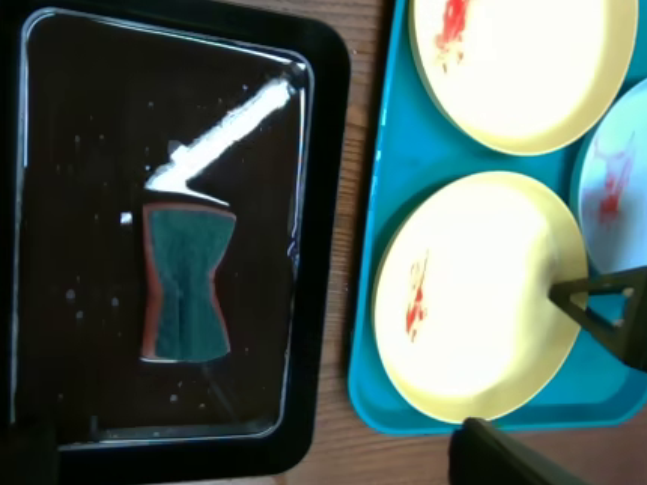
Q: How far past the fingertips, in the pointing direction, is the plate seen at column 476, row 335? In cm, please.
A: 24.4 cm.
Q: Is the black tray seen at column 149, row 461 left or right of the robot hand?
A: Left.
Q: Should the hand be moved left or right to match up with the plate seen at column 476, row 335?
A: Right.
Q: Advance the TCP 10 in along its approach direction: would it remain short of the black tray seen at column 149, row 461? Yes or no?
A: No.
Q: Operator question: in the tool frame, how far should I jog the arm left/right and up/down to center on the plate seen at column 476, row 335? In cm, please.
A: Right by 17.0 cm, then down by 14.0 cm.
